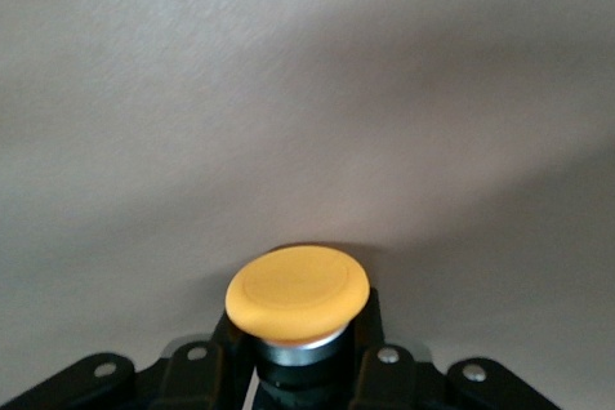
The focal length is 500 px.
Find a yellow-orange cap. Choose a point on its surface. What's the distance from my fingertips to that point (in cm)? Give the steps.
Where the fingertips would meet: at (309, 317), depth ≈ 16.4 cm
Yellow-orange cap: at (297, 294), depth ≈ 13.1 cm
Ahead = object depth − fingertip depth = 13.1 − 16.4 = -3.3 cm
Right of the fingertips ≈ -0.1 cm
Down from the fingertips ≈ -1.8 cm
Total distance = √(ahead² + right² + down²) = √((-3.3)² + (-0.1)² + (-1.8)²) = 3.8 cm
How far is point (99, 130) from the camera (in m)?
0.154
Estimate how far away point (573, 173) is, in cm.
14.3
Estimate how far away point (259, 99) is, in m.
0.147
